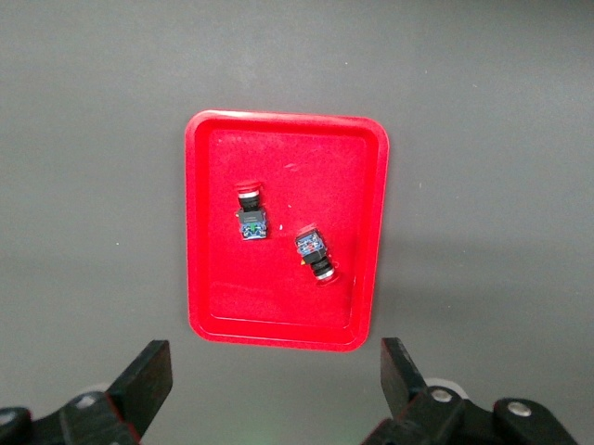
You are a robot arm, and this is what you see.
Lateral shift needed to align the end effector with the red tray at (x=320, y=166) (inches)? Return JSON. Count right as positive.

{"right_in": 1.5}

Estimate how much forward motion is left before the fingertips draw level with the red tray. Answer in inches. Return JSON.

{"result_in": 13.5}

